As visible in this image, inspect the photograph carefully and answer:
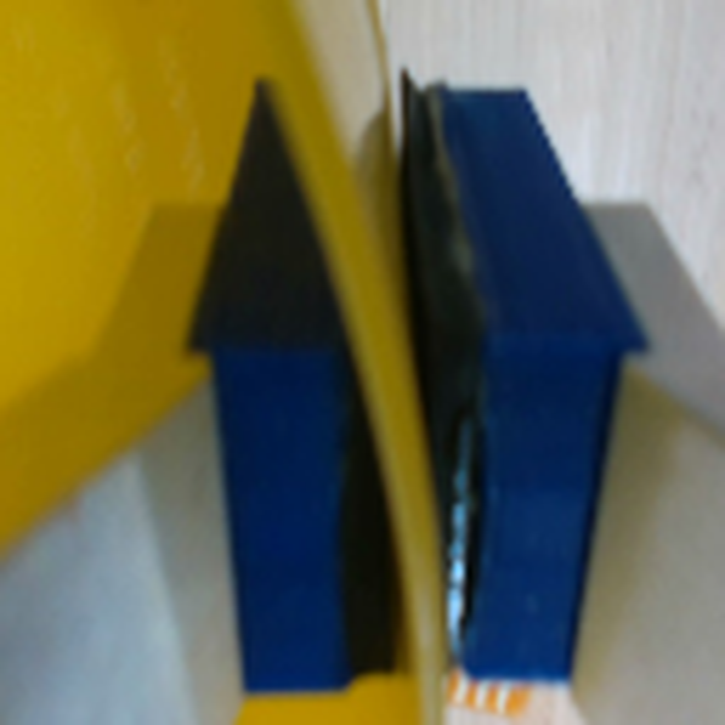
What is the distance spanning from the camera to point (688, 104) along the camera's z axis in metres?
0.326

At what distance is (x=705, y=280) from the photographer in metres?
0.363

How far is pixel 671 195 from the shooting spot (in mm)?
345

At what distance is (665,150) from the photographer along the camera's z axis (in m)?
0.336

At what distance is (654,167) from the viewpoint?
34.0cm

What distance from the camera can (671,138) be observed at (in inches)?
13.12

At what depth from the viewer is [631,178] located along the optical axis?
342 mm
